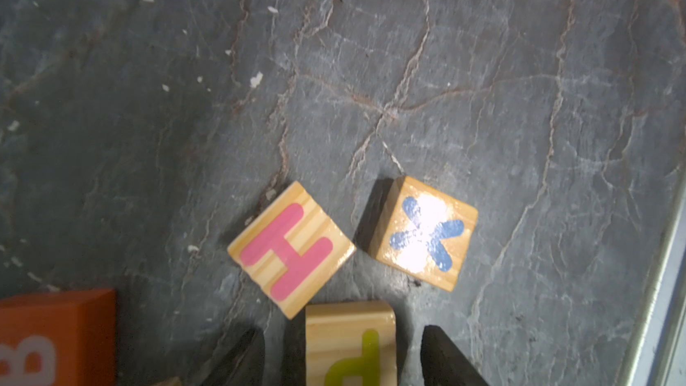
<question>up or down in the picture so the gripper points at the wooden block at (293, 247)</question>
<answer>up</answer>
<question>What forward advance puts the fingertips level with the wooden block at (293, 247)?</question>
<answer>8 mm</answer>
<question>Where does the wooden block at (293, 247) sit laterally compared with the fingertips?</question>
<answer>left: 16 mm</answer>
